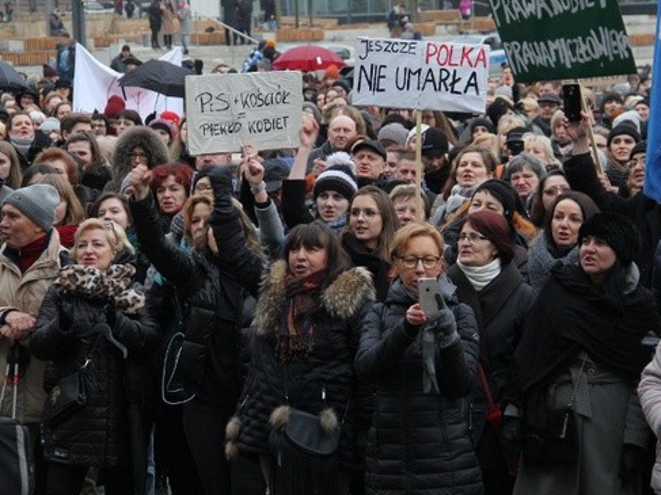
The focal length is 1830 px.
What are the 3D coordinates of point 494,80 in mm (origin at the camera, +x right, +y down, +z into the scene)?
(2597, -2640, 28918)

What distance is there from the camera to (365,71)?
1151 centimetres

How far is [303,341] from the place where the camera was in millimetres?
7551

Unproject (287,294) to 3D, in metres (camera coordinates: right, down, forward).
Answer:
(-0.18, 0.20, 7.68)

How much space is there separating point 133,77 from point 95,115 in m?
2.65

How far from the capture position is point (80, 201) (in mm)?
10864

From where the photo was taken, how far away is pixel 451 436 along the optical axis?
23.6ft

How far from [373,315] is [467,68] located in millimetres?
4289

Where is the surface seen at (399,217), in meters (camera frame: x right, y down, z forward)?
(0.36, -0.15, 9.39)

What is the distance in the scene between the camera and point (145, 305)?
860cm

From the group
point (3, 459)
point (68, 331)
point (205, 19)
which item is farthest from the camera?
point (205, 19)

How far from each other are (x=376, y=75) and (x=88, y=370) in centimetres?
378

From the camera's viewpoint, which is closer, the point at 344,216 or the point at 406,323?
the point at 406,323

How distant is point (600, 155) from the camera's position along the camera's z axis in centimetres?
1118

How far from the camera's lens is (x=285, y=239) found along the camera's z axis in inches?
308

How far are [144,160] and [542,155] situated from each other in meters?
2.54

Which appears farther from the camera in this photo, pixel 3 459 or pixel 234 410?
pixel 234 410

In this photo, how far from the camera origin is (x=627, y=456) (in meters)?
7.37

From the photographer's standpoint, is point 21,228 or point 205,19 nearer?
point 21,228

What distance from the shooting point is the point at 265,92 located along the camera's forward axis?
9458 millimetres

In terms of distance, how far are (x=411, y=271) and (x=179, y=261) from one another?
5.02ft

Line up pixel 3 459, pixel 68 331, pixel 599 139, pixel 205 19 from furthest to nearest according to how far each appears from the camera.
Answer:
1. pixel 205 19
2. pixel 599 139
3. pixel 68 331
4. pixel 3 459

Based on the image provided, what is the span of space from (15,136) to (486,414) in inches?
331
